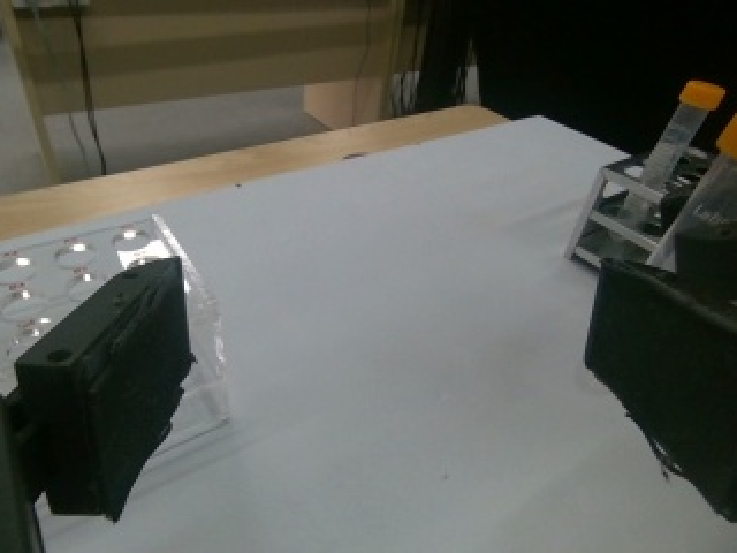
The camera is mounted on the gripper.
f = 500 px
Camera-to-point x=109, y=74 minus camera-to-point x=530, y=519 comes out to 109.8 centimetres.
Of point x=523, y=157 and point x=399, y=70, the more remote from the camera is point x=399, y=70.
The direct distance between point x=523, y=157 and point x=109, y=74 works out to 125.4 centimetres.
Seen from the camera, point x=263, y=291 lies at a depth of 31.1 centimetres.
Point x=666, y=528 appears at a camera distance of 22.2 centimetres.
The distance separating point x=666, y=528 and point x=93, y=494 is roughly 24.1 centimetres.
